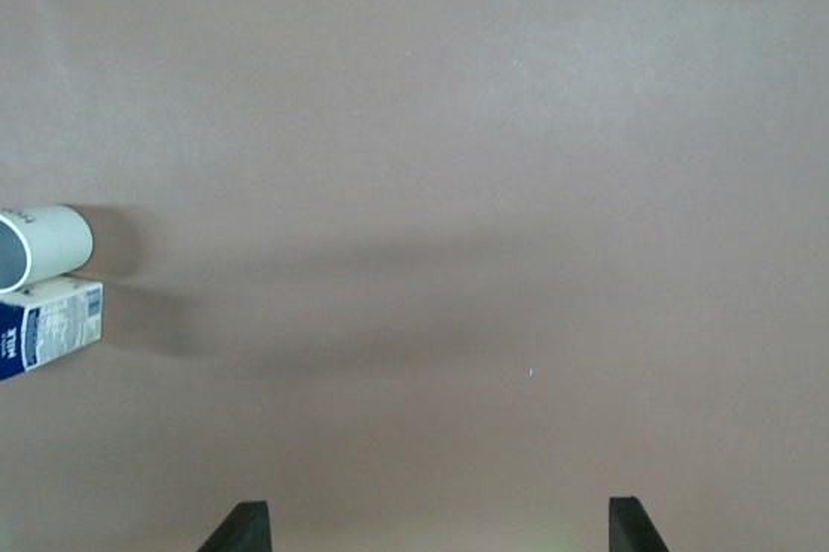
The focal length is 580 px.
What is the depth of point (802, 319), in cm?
62.8
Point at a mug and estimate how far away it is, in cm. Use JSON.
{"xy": [43, 244], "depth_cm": 57.2}
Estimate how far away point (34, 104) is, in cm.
61.6
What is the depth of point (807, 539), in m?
0.700
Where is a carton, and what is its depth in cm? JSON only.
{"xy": [45, 326], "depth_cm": 58.3}
